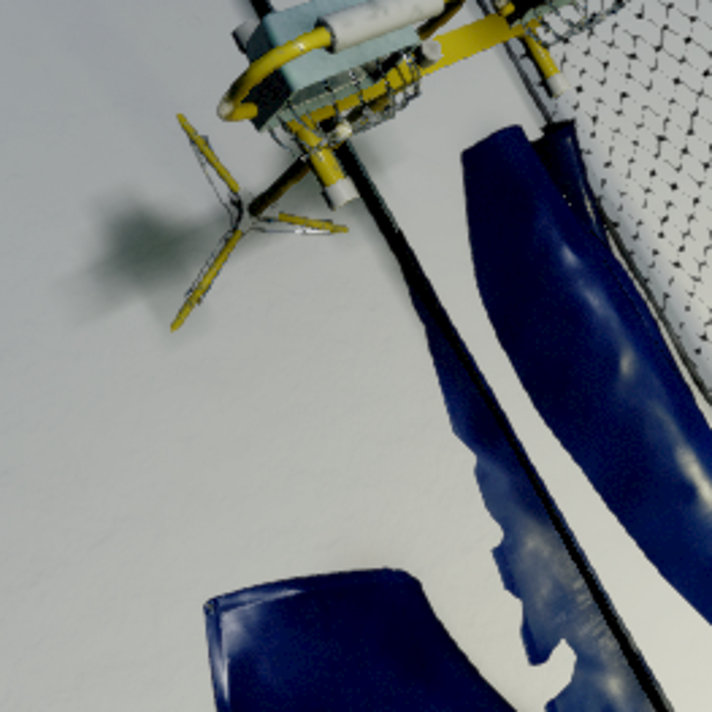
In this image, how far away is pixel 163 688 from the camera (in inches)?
118

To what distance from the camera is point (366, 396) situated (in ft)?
11.1

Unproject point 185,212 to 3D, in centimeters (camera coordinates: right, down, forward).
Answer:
(-61, -54, 321)

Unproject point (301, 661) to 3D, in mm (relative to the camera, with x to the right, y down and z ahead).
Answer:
(-149, 937, 3088)

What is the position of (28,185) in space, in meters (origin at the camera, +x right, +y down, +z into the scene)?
(-1.08, -0.59, 3.00)

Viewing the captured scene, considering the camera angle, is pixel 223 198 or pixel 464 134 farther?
pixel 464 134

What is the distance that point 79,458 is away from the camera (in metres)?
2.98

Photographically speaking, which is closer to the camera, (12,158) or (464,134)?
(12,158)

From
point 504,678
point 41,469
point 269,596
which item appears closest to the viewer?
point 41,469

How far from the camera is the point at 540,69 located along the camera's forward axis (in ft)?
7.11

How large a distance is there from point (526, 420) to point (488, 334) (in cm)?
37

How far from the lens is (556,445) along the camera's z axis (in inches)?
139

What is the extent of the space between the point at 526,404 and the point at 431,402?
38 centimetres

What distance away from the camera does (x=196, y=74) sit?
328 cm

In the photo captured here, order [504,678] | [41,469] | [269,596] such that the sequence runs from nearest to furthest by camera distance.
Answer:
1. [41,469]
2. [269,596]
3. [504,678]

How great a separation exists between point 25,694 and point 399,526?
1.25 meters

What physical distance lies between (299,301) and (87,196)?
831 millimetres

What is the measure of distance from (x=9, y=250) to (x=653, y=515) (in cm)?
260

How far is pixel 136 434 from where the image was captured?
305 cm

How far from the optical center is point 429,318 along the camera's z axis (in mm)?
3531

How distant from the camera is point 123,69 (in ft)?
10.4

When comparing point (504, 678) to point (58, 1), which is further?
point (504, 678)

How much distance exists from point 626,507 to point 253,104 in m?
2.57
